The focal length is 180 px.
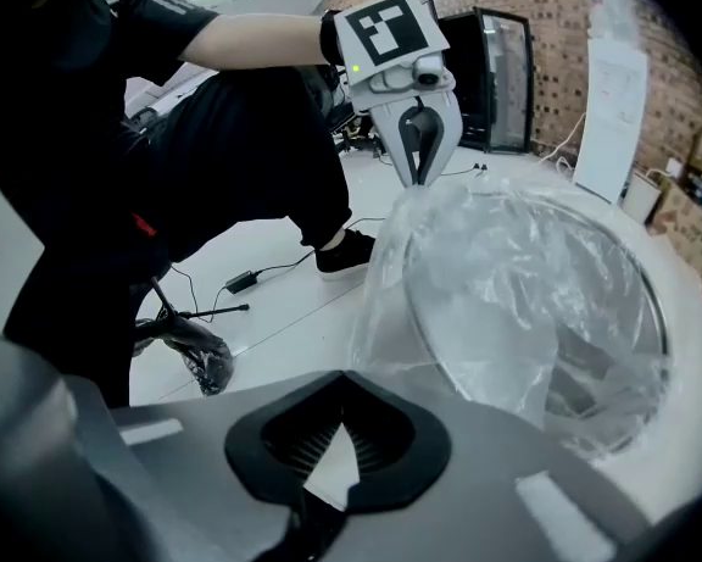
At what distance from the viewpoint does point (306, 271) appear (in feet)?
2.047

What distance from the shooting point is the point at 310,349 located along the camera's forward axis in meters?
0.433

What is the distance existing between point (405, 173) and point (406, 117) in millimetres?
63

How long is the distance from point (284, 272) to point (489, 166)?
4.181 feet

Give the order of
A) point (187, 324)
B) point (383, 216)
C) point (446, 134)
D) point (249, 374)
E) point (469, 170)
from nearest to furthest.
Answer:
point (446, 134)
point (187, 324)
point (249, 374)
point (383, 216)
point (469, 170)

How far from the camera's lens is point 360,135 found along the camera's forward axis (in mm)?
1440

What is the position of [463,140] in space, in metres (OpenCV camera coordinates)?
(0.920, -1.128, 1.145)

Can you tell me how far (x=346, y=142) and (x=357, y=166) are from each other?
43.2 centimetres

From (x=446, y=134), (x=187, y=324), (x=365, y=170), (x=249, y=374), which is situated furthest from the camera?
(x=365, y=170)

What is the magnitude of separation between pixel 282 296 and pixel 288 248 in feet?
0.855

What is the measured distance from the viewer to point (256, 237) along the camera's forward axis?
90.1cm

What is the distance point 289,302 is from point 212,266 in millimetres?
640

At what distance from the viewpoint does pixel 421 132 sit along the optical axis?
0.614ft

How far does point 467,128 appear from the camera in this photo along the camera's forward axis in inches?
41.99

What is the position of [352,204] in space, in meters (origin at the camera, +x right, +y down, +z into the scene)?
(0.010, -0.371, 0.851)

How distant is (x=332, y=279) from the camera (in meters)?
0.563

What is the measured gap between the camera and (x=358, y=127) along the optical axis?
53.81 inches

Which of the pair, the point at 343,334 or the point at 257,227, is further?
the point at 257,227

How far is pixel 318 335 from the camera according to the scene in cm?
45.3

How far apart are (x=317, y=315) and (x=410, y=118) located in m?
0.462

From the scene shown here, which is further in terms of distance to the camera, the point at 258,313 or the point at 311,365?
the point at 258,313

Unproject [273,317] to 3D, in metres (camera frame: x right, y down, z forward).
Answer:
(-0.234, 0.111, 0.525)

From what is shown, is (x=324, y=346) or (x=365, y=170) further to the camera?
(x=365, y=170)
